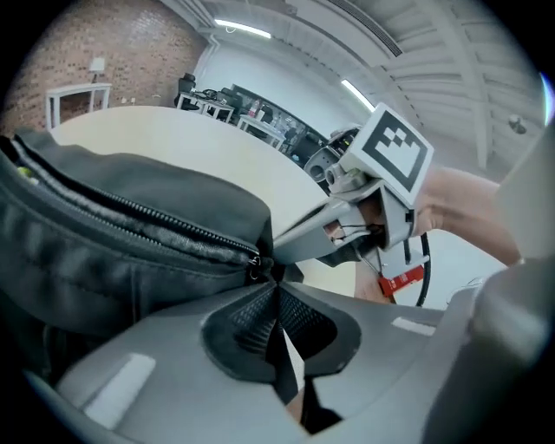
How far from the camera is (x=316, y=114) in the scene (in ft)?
10.264

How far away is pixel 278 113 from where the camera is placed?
10.593 ft

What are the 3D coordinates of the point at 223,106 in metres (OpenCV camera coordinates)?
(-0.952, -2.007, 1.794)

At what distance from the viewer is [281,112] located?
3.212 m

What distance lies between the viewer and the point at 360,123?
9.795 feet

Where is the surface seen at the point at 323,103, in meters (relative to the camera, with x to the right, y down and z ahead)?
(1.306, -3.291, 2.885)

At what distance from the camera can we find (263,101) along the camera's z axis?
3.005m

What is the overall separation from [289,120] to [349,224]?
4401 mm

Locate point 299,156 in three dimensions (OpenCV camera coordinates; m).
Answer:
(0.497, -1.386, 2.703)

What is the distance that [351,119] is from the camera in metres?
2.994

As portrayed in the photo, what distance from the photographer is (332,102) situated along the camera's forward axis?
280.8 centimetres

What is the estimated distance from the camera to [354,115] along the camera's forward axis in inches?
113.95

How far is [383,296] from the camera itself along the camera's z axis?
1637mm
